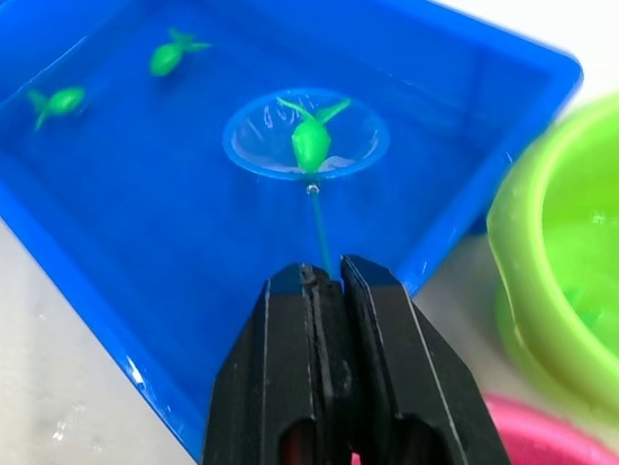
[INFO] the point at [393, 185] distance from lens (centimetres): 21.8
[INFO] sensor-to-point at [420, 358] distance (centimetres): 6.2
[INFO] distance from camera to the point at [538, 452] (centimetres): 13.6
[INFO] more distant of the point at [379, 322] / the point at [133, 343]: point at [133, 343]
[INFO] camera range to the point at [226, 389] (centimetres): 6.0
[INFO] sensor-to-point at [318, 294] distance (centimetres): 7.7
